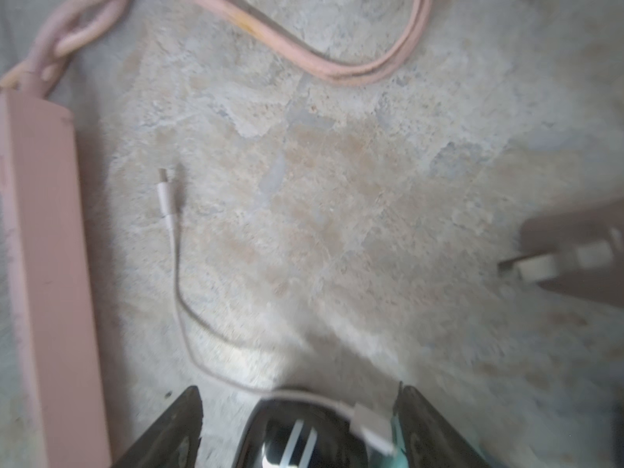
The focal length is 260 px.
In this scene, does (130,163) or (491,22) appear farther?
(130,163)

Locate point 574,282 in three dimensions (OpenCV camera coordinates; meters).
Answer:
(0.076, 0.014, 0.080)

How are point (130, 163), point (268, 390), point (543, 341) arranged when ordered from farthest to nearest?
point (130, 163)
point (268, 390)
point (543, 341)

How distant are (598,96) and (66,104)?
0.27m

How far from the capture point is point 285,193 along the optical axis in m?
0.13

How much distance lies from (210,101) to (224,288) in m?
0.09

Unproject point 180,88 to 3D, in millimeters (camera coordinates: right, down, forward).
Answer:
(-73, -74, 145)

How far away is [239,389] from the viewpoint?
0.431 ft

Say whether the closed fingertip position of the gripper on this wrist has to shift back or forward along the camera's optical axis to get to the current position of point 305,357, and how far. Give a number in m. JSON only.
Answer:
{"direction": "forward", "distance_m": 0.035}

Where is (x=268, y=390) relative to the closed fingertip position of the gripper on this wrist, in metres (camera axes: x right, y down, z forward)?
(-0.018, 0.020, 0.039)

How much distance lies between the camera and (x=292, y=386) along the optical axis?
128 millimetres

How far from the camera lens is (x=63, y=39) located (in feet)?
0.52

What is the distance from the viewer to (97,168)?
15.8cm

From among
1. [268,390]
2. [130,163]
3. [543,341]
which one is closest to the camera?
[543,341]

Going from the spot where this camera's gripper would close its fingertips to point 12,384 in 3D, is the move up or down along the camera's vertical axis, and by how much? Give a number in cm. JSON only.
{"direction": "down", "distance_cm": 4.7}

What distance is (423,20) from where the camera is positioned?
0.389 feet

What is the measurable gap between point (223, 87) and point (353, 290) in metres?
0.12

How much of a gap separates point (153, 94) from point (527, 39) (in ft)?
0.58

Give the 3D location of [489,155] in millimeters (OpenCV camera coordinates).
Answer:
(71, -29, 112)

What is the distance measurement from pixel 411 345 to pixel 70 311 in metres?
0.18

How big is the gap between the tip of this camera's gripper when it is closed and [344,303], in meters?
0.04

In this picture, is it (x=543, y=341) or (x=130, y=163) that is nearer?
(x=543, y=341)

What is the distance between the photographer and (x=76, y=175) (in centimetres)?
15.4

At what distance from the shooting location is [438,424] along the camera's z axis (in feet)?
0.24

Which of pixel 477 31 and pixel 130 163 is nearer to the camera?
pixel 477 31

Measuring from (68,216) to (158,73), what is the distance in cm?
9.3

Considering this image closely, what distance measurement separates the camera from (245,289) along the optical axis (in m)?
0.14
